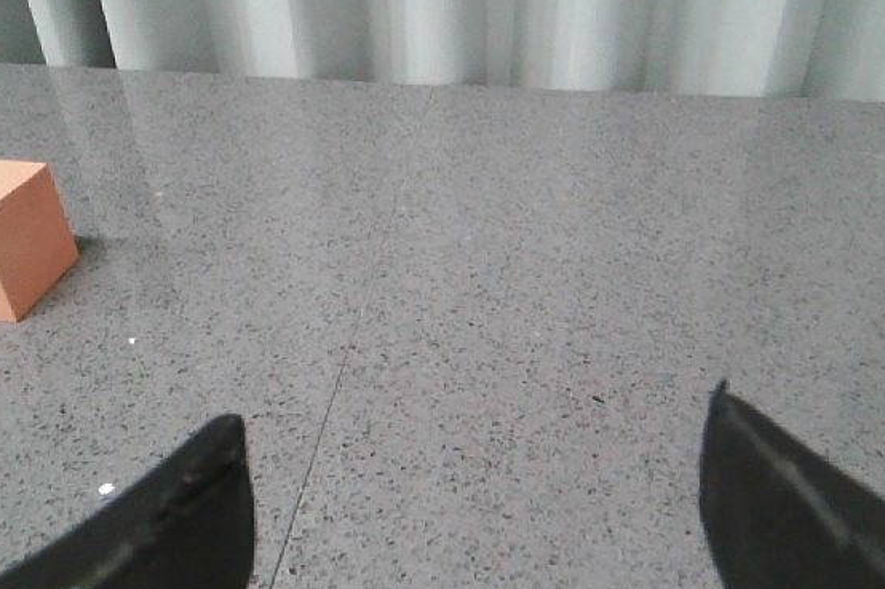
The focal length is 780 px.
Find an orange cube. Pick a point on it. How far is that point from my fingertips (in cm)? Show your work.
Where the fingertips would meet: pixel (481, 462), depth ~ 11.7 cm
Orange cube: pixel (13, 237), depth ~ 39.9 cm
Forward = object depth - fingertip depth = 39.9 - 11.7 = 28.2 cm
Right of the fingertips ~ -22.8 cm
Down from the fingertips ~ -3.7 cm
Total distance = sqrt(forward**2 + right**2 + down**2) = sqrt(28.2**2 + (-22.8)**2 + (-3.7)**2) = 36.5 cm
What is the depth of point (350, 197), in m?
0.514
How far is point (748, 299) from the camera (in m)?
0.429
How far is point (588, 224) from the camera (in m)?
0.489
